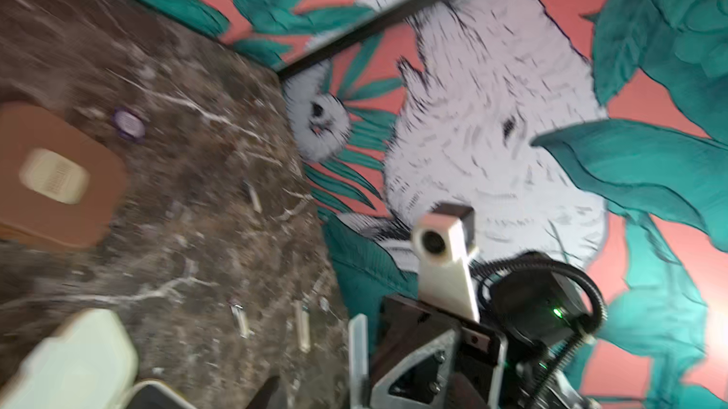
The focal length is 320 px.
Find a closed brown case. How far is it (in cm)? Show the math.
Position in the image: (35, 179)
Edges: (12, 238), (60, 118)
Apparent span = sqrt((60 - 12)^2 + (238 - 118)^2) = 129 px
Real span ≈ 11.0 cm
Depth = focal length * real span / apparent span = 320 * 11.0 / 129 = 27.3 cm
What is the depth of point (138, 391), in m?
0.320
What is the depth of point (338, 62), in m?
0.812
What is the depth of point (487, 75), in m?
0.701
